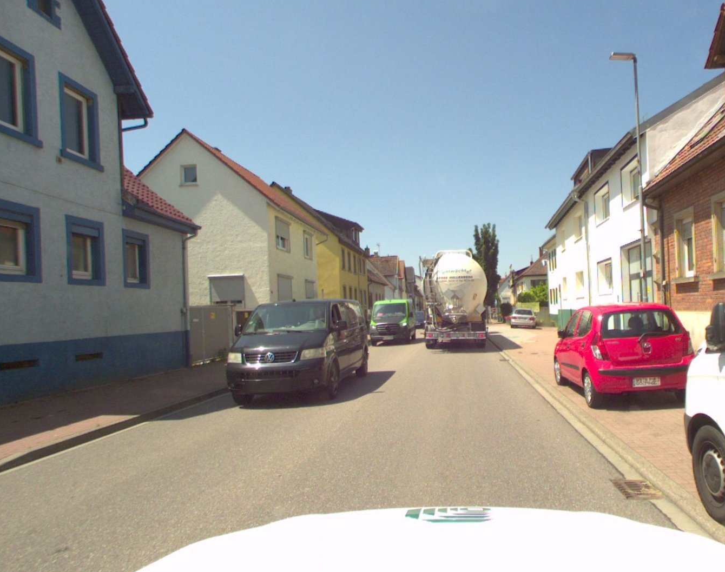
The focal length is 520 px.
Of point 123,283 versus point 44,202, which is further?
point 123,283

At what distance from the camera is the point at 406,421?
729cm

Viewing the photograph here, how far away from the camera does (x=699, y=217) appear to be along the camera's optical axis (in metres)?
11.3

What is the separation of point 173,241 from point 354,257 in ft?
90.1

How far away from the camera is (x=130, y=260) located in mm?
15406

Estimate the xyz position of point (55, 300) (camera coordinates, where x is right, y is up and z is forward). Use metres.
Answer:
(-6.25, -0.33, 12.02)

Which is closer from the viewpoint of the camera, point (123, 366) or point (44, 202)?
point (44, 202)

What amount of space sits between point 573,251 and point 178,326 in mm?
18652

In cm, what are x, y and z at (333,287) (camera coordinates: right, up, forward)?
(-188, -16, 3868)

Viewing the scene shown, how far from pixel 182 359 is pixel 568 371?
12007 millimetres

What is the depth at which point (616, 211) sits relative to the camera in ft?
57.2

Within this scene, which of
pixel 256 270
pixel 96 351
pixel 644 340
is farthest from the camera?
pixel 256 270

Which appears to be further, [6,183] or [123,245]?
[123,245]

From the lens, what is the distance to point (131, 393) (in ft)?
38.3

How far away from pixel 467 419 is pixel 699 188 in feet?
28.3

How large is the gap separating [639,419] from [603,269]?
15452 millimetres

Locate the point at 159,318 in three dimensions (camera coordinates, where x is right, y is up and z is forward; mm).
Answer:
(-5586, -937, 15811)

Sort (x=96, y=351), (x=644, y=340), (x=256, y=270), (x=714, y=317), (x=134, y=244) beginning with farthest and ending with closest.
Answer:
(x=256, y=270) > (x=134, y=244) > (x=96, y=351) > (x=644, y=340) > (x=714, y=317)

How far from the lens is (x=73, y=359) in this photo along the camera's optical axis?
12.5 meters

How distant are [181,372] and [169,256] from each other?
338cm

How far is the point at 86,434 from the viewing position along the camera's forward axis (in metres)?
7.84

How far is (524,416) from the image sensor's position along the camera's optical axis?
23.6ft

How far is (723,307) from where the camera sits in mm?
3178
